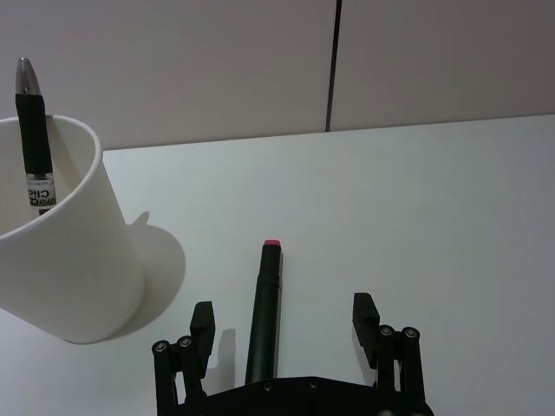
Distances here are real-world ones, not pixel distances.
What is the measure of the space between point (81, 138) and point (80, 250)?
6.3 centimetres

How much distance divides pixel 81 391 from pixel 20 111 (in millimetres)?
158

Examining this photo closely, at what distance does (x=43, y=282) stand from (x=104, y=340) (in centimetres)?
8.2

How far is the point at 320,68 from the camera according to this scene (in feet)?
1.005

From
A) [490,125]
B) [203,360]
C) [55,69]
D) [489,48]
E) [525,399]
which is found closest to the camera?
[203,360]

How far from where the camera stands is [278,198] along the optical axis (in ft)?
0.969

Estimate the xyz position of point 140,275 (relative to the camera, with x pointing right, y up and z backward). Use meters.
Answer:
(-0.089, -0.044, -0.224)

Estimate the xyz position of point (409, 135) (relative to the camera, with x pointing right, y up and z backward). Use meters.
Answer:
(0.138, 0.075, -0.350)

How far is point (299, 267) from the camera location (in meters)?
0.251

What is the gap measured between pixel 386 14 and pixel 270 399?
0.958 feet

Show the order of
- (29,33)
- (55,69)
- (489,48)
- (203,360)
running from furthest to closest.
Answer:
(489,48)
(55,69)
(29,33)
(203,360)

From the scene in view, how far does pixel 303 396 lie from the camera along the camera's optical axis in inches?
4.16

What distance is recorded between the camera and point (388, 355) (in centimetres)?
13.8

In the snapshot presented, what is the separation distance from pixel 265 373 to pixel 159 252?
12.5cm

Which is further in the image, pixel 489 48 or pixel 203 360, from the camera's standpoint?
pixel 489 48

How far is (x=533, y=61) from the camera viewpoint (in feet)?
1.041

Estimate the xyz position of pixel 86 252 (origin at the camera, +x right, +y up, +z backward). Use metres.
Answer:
(-0.089, -0.021, -0.159)

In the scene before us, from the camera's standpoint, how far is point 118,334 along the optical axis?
0.716ft

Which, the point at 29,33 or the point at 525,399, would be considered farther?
the point at 29,33

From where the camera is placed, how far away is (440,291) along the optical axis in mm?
235

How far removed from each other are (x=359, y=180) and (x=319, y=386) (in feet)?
0.740

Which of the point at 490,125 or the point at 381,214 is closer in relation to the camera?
the point at 381,214

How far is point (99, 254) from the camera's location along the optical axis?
0.168 meters
